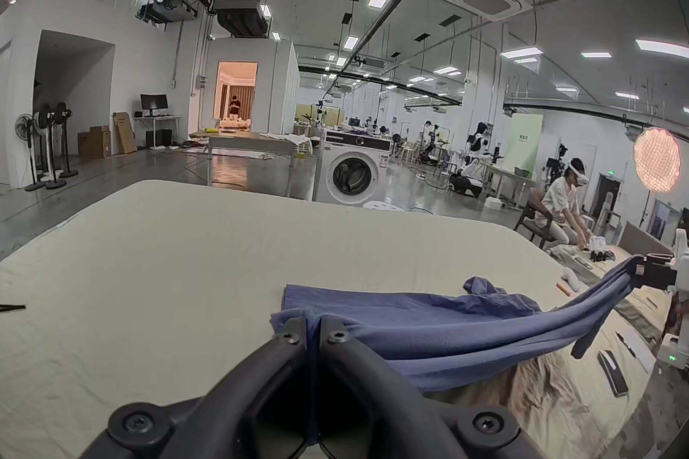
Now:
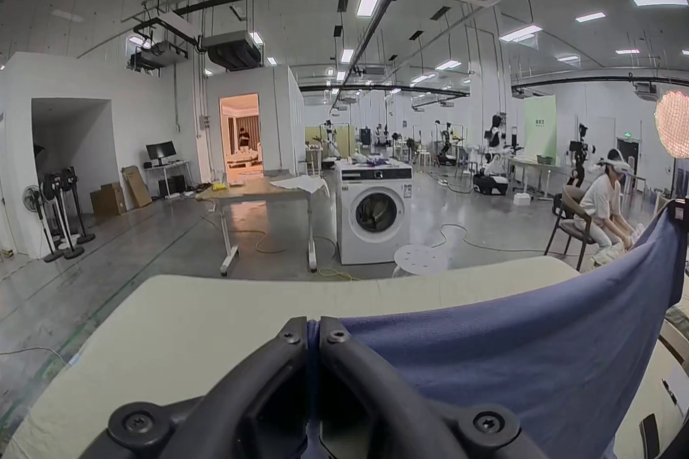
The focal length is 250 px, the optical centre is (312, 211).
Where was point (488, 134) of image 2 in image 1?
[471, 138]
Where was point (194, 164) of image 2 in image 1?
[183, 121]
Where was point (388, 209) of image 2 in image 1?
[364, 178]
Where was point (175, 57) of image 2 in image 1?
[184, 14]
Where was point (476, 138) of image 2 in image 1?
[460, 143]
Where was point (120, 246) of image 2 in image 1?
[102, 183]
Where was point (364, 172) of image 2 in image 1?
[347, 137]
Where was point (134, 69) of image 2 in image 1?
[142, 19]
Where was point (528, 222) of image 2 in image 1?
[495, 222]
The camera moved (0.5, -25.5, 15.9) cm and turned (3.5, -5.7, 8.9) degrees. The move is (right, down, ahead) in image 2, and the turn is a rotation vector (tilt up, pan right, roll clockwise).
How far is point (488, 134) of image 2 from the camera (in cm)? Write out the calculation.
Same point in image 1: (471, 138)
Lens distortion: too large to triangulate
Depth ≈ 396.7 cm
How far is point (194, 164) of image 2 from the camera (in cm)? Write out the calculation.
Same point in image 1: (183, 121)
Lens distortion: too large to triangulate
Depth ≈ 598.0 cm
